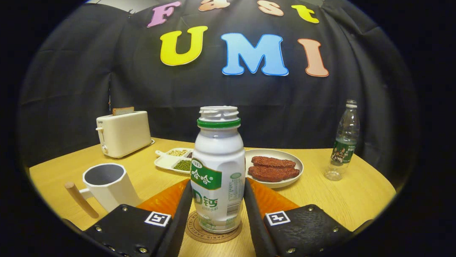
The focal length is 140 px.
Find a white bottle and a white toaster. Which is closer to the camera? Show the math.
White bottle: at (217, 171), depth ≈ 10.2 cm
White toaster: at (123, 133), depth ≈ 43.7 cm
Comparison: 10.2 < 43.7
Closer: white bottle
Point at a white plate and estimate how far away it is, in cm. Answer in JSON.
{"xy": [284, 180], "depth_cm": 25.7}
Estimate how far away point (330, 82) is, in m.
0.547
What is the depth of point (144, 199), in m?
0.215
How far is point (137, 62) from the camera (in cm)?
77.5
